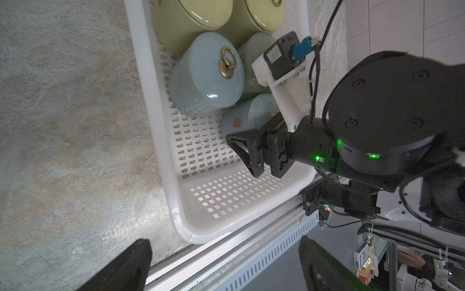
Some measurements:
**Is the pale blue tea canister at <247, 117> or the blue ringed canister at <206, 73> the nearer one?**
I'd say the blue ringed canister.

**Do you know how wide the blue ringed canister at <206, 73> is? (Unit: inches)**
3.1 in wide.

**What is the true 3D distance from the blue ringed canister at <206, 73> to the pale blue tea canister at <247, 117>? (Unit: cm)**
Around 8.6 cm.

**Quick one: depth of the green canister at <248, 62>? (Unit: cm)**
About 22.2 cm.

